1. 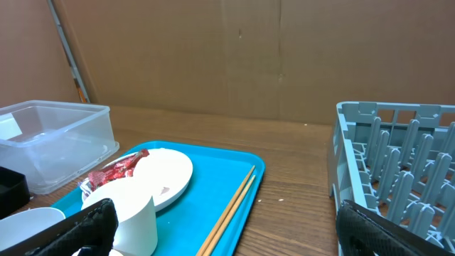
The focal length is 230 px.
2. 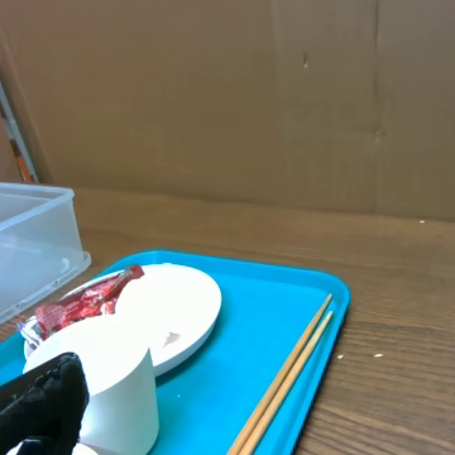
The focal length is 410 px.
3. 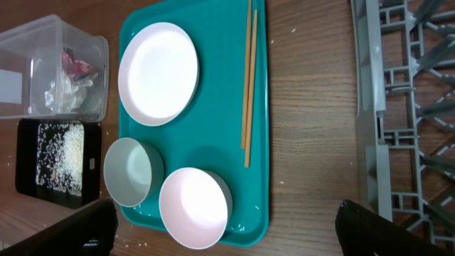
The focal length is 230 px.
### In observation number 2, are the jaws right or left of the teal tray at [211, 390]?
right

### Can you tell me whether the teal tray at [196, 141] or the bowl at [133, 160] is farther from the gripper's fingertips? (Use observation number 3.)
the bowl

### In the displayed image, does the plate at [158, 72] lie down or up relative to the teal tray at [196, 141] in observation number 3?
up

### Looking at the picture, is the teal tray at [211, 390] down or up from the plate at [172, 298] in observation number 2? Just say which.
down

